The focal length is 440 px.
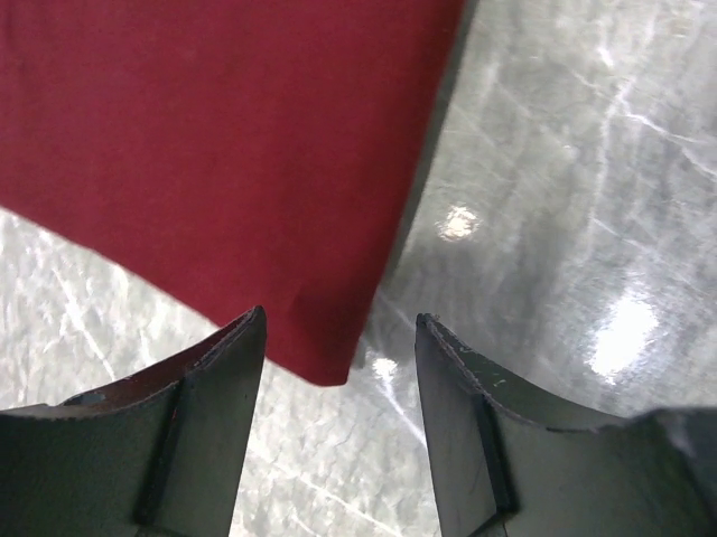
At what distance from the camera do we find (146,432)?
6.7 centimetres

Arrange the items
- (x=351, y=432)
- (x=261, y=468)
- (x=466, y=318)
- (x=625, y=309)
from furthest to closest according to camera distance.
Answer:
(x=261, y=468) > (x=351, y=432) > (x=466, y=318) > (x=625, y=309)

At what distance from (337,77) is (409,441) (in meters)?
0.145

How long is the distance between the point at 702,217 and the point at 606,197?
0.027 metres

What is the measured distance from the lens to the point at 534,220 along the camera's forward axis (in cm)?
15.0

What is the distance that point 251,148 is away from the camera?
183 millimetres

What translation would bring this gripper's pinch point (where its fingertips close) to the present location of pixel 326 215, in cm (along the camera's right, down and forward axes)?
(-0.6, -4.0, 2.4)

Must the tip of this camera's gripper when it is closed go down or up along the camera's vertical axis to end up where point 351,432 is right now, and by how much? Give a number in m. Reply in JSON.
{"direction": "down", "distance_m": 0.051}

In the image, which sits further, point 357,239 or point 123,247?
point 123,247

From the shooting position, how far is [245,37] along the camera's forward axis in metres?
0.179

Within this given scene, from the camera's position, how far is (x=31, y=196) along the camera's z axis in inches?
9.42

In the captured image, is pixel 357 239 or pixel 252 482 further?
pixel 252 482

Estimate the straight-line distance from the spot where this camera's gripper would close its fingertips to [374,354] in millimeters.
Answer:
35

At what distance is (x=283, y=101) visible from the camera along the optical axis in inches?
6.90

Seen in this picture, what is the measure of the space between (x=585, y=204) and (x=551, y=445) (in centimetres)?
11.9

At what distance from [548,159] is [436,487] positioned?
10.8cm

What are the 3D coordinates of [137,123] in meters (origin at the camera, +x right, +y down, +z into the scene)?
(-0.103, -0.069, 0.204)

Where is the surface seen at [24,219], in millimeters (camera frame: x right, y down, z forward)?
(-195, -30, 254)

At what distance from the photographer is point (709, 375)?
0.135 metres

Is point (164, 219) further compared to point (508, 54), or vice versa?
point (164, 219)

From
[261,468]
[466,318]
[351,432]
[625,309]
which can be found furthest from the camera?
[261,468]

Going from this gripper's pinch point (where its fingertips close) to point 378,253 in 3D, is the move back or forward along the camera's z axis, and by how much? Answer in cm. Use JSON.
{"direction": "forward", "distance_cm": 2.0}

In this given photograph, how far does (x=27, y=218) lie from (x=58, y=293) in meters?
0.045

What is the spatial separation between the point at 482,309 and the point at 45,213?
0.769 feet

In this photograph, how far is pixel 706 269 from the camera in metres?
0.133

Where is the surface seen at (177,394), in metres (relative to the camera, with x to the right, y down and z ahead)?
(-0.033, 0.023, 0.081)

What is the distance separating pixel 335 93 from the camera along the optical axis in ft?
0.547
